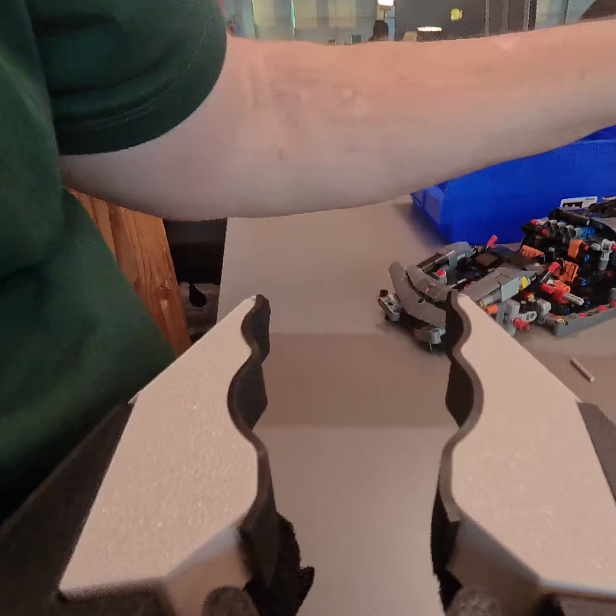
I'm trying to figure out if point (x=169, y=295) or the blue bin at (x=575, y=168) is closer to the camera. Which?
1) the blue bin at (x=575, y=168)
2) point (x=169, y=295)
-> 1) the blue bin at (x=575, y=168)
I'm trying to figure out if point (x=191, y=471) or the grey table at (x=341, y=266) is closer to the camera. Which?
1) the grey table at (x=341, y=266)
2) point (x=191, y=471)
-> 2) point (x=191, y=471)
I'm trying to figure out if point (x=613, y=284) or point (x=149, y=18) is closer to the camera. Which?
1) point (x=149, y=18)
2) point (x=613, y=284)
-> 1) point (x=149, y=18)
